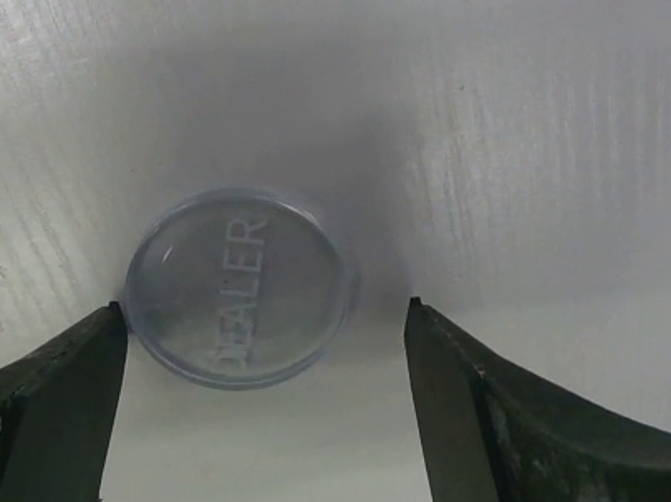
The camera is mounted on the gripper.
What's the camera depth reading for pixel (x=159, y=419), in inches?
Around 6.4 inches
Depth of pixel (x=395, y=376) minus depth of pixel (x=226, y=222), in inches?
Around 0.9 inches
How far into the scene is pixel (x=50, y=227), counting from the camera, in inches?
Around 5.4 inches
